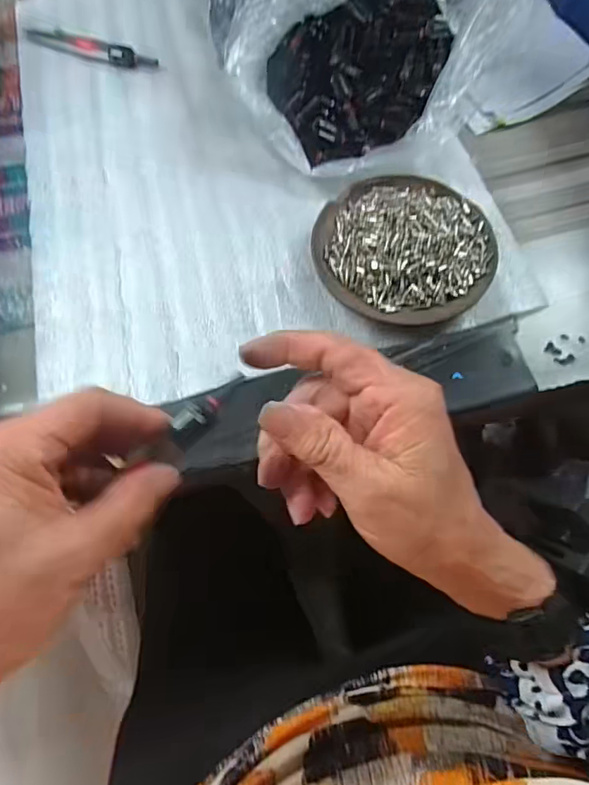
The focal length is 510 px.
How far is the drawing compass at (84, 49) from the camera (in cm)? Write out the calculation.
Edge pixels: (24, 32), (160, 66)
Real span ≈ 11.6 cm
Apparent span = √((160 - 24)² + (66 - 32)²) = 140 px
Depth = focal length × real span / apparent span = 510 × 11.6 / 140 = 42.3 cm
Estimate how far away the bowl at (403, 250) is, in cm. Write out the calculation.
Edge pixels: (310, 250), (498, 250)
Real span ≈ 12.1 cm
Apparent span = 498 - 310 = 188 px
Depth = focal length × real span / apparent span = 510 × 12.1 / 188 = 32.8 cm
